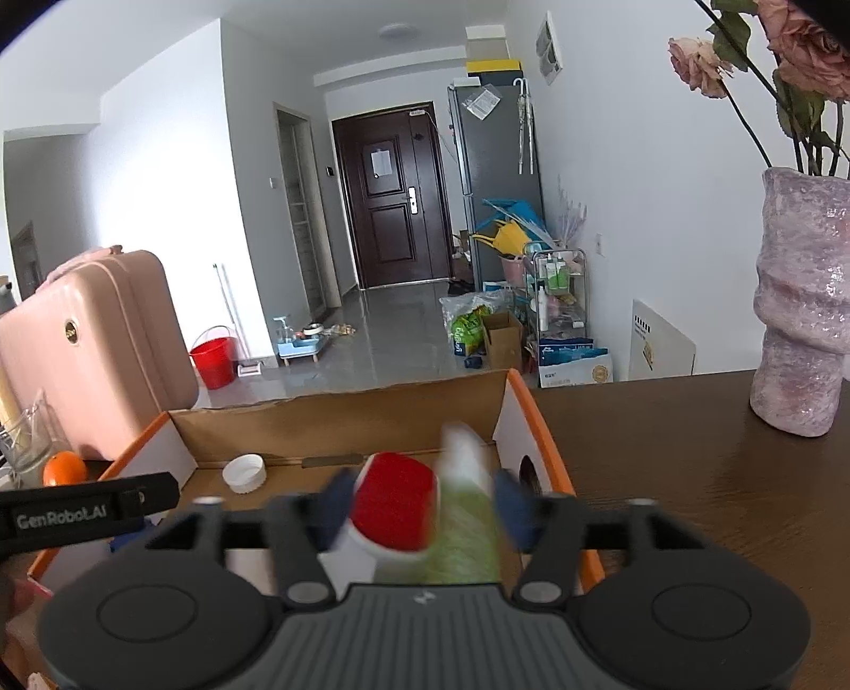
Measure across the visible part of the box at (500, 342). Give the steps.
Physical span ~ 19.7 cm
Edges: (485, 344), (521, 340)
Span in the image = sqrt((521 - 485)**2 + (344 - 340)**2) = 36 px
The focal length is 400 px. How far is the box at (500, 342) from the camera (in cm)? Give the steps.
Distance = focal length * physical span / span in the image = 400 * 19.7 / 36 = 218.9 cm
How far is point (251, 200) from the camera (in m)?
2.365
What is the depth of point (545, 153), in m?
2.110
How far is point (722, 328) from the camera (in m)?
0.682
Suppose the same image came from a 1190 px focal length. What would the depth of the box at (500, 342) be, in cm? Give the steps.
Distance = focal length * physical span / span in the image = 1190 * 19.7 / 36 = 651.2 cm
